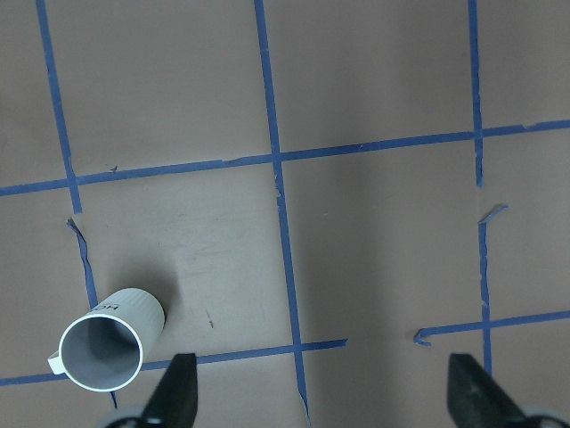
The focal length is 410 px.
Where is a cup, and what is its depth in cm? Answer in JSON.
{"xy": [105, 345], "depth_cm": 47.9}
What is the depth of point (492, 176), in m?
0.492
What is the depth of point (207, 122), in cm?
47.2
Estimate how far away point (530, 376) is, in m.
0.530
